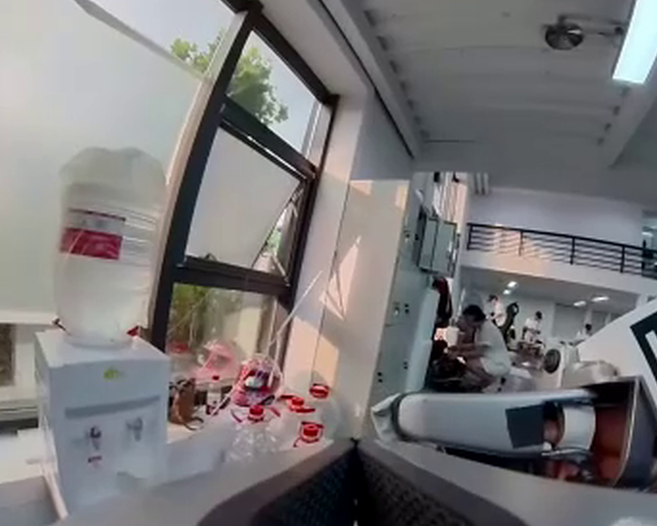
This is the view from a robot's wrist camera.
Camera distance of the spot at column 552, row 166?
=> About 248.8 centimetres.
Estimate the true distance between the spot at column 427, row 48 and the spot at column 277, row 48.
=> Estimated: 99.2 centimetres.
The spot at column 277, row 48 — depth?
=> About 163.7 centimetres.
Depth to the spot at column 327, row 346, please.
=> It's about 173.3 centimetres away.
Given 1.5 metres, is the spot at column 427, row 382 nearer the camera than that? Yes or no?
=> no
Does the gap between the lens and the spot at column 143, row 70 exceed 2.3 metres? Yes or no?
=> no
